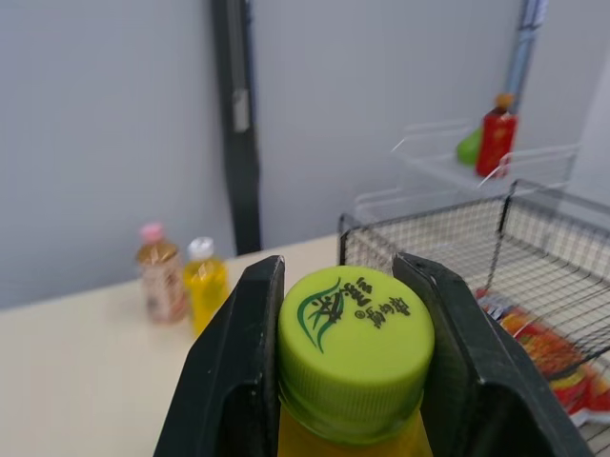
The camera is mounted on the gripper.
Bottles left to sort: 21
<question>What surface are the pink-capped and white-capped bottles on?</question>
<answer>A pale, cream-colored tabletop</answer>
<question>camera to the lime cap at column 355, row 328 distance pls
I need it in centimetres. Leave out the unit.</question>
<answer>7.3</answer>
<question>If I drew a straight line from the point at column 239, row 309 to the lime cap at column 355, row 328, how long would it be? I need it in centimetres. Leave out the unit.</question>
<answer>2.2</answer>
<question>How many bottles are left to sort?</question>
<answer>There are 21 bottles left to sort.</answer>
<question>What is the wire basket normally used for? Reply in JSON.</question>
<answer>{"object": "wire basket", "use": "holding and carrying items"}</answer>
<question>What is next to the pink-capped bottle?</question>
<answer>A yellow bottle with a white cap is next to it.</answer>
